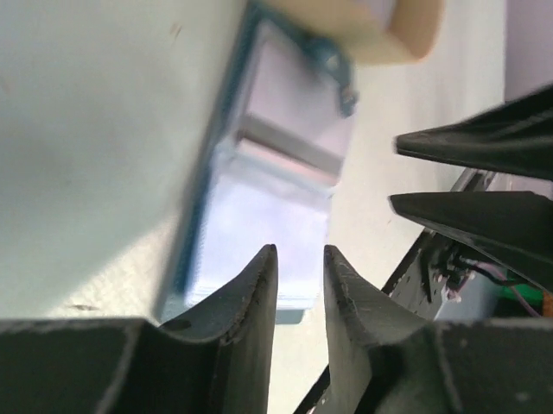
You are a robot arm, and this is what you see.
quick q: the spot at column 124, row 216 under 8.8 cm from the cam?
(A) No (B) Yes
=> A
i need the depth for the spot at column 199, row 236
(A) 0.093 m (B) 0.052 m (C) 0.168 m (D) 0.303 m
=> C
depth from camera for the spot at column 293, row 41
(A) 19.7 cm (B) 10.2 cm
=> A
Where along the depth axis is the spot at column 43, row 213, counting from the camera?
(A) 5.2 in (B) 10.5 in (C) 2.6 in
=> A
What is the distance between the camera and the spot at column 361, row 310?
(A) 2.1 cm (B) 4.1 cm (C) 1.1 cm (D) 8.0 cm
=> D
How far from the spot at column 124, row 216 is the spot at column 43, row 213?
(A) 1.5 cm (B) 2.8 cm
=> B
